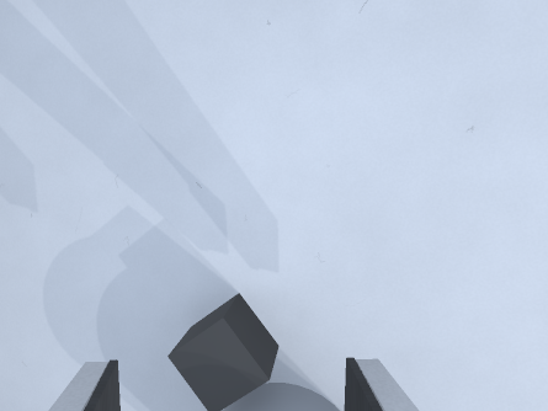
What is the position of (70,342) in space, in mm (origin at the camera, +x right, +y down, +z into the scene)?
(-83, 56, 170)

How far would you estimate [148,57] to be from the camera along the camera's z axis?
0.150 m

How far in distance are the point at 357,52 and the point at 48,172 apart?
0.121 m

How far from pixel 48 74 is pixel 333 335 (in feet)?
0.465

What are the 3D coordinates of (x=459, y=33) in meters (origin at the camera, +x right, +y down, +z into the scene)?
(0.056, -0.052, 0.137)

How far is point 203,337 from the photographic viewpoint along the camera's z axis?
0.136 metres

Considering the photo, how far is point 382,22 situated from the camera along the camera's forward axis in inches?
5.49

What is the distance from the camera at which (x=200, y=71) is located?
0.488ft

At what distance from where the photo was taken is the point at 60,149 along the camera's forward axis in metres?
0.159

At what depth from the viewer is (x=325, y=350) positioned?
6.15 inches

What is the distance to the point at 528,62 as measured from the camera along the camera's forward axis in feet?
0.446

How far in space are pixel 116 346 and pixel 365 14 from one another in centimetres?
15.0

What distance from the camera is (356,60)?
0.142 meters

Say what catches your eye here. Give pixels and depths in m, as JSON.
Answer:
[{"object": "block", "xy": [225, 355], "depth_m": 0.136}]
